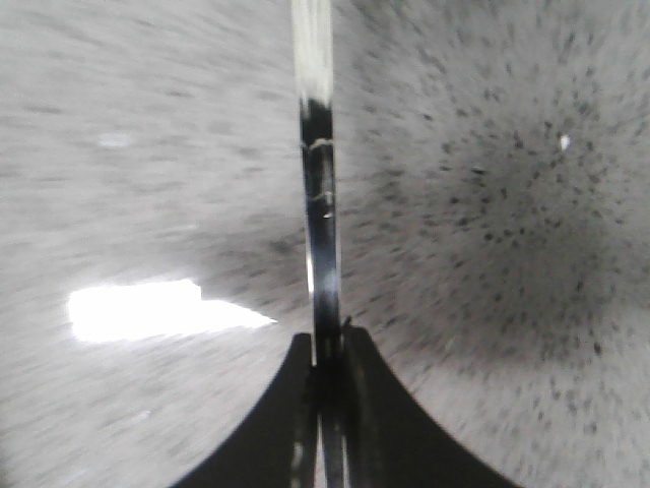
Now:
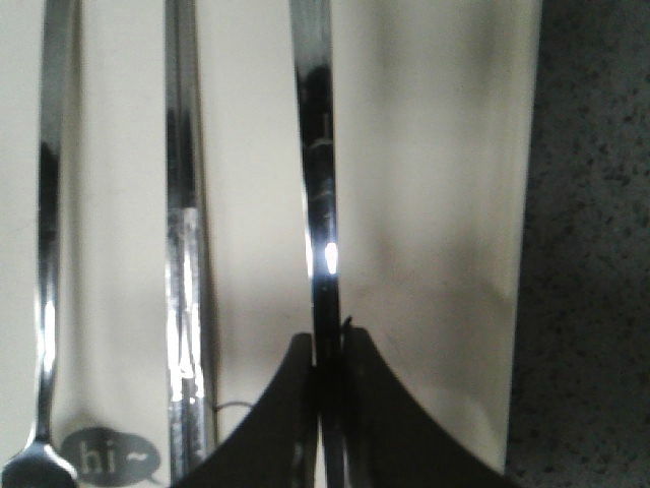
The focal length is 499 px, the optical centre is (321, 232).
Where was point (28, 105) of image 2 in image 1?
out of view
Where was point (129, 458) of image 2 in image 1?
out of view
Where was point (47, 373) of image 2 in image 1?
out of view
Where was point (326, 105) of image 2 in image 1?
moved
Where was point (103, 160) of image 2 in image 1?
out of view
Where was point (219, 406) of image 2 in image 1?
out of view
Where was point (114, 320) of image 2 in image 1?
out of view
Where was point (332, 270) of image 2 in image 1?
moved
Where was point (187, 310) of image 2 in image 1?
out of view
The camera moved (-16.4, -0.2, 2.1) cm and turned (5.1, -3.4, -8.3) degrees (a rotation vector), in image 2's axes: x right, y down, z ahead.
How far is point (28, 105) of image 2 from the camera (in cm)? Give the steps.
Same point in image 1: out of view, so can't triangulate
Estimated depth ≈ 15.3 cm
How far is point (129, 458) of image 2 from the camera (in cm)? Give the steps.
Same point in image 1: out of view, so can't triangulate
Estimated depth ≈ 15.4 cm
